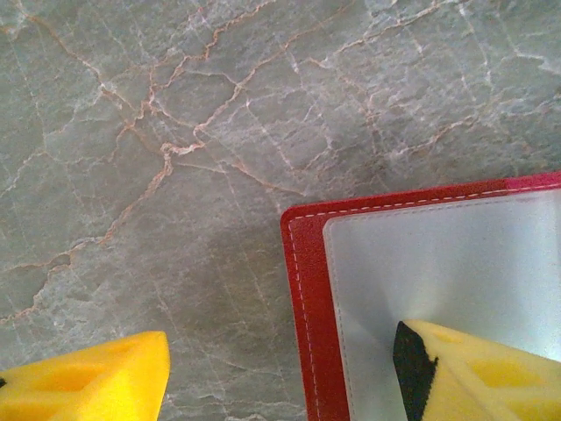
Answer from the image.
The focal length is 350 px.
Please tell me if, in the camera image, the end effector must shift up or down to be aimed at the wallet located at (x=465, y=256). up
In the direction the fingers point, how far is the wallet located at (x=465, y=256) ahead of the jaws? 0.3 inches
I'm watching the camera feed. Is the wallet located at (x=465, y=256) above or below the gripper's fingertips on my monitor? above
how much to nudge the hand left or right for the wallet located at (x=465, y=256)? 1.9 inches to the right
